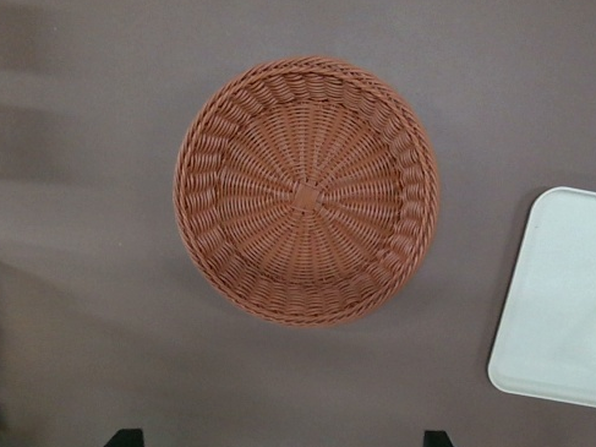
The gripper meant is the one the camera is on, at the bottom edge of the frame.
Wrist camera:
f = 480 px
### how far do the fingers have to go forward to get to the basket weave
approx. 0.420 m

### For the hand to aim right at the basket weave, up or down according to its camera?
up

